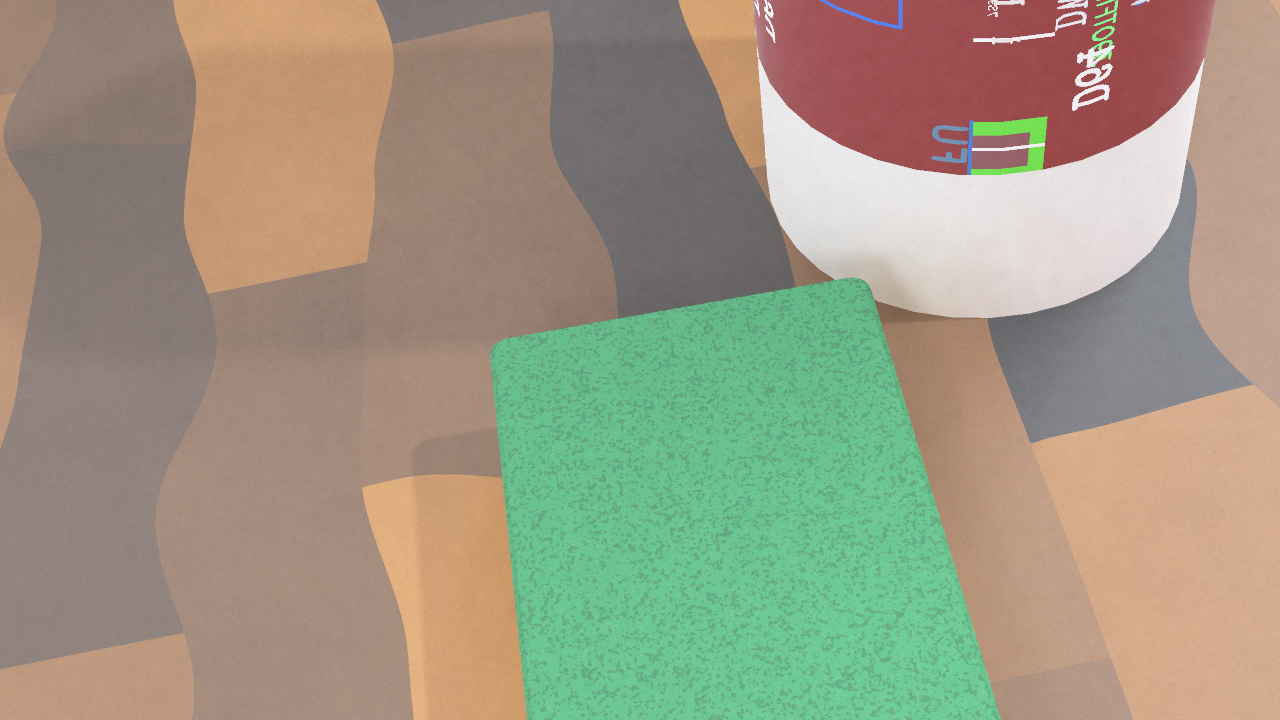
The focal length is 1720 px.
distance from the point at (375, 601) to the point at (983, 166)?
(A) 225 mm
(B) 137 mm
B
distance from the point at (1011, 32) to the point at (766, 150)?
(A) 83 mm
(B) 169 mm
A
distance from the point at (339, 341) to the point at (882, 525)?
(A) 85 mm
(B) 133 mm
B
Distance from camera to the point at (946, 48): does it exceed 200 mm?
(A) Yes
(B) No
A
Is the point at (766, 150) or the point at (983, 166) the nearer one?
(A) the point at (983, 166)
(B) the point at (766, 150)
A
The point at (375, 601) is how far from the camera?
(A) 318 mm
(B) 598 mm
(C) 1126 mm
(D) 2121 mm
A
